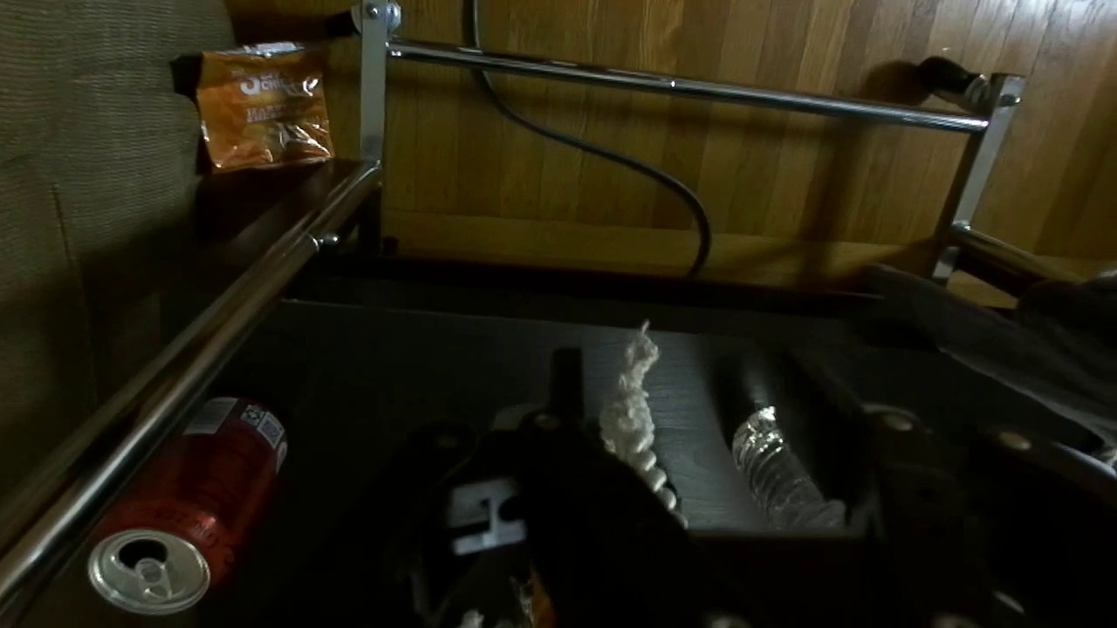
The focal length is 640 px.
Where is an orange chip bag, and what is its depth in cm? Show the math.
Position in the image: (262, 98)
Edge pixels: (200, 114), (323, 97)
Size in pixels = sqrt((323 - 200)^2 + (114 - 97)^2) = 124 px
Physical size: about 13.1 cm
Depth = focal length * physical size / size in pixels = 640 * 13.1 / 124 = 67.6 cm
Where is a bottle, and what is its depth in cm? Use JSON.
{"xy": [797, 508], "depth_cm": 38.3}
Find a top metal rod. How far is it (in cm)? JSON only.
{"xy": [416, 51], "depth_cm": 69.0}
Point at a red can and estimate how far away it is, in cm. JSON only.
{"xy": [168, 537], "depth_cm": 30.3}
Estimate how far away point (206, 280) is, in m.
0.403
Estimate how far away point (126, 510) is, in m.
0.307
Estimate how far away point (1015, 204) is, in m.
0.881
